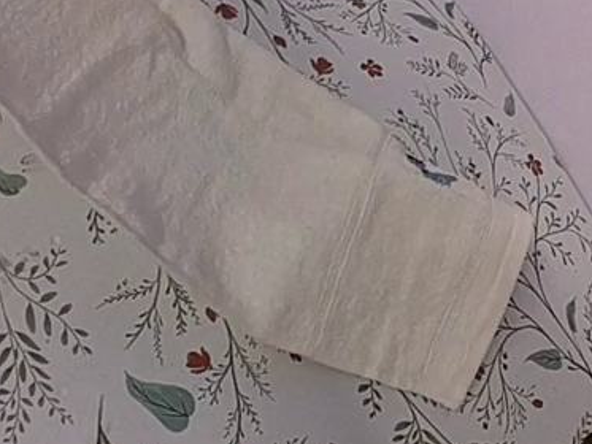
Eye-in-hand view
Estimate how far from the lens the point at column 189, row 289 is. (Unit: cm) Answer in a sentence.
Seen from the camera, the point at column 189, row 289 lies at a depth of 25.0 cm.
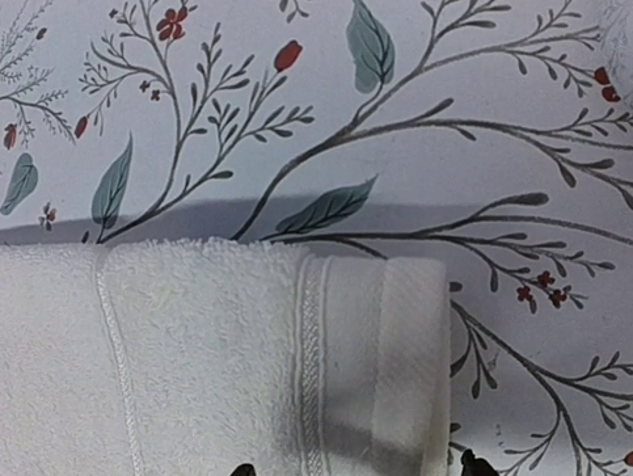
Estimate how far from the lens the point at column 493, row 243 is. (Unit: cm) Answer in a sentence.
Seen from the camera, the point at column 493, row 243 lies at a depth of 10.5 cm.
